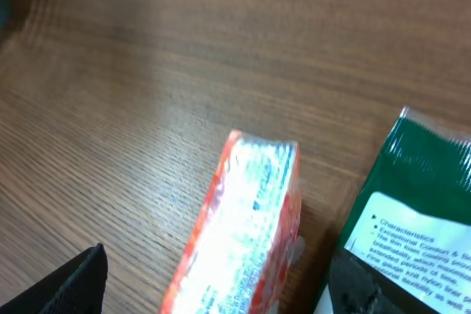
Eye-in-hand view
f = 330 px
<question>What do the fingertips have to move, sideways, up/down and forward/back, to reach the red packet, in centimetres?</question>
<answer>0.3 cm to the right / 0.6 cm down / 0.3 cm back</answer>
